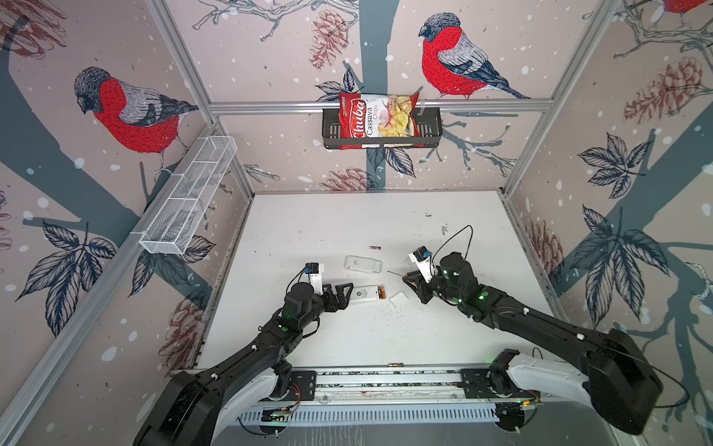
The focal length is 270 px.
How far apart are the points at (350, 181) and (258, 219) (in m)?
0.434
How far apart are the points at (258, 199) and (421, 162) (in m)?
0.752
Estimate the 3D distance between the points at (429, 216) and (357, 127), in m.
0.491
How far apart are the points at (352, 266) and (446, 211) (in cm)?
48.4
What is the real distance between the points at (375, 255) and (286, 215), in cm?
42.3
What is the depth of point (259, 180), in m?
1.232
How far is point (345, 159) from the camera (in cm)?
115.5
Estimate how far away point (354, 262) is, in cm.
98.6
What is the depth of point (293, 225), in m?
1.119
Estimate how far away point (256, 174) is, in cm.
120.7
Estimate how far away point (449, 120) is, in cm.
102.5
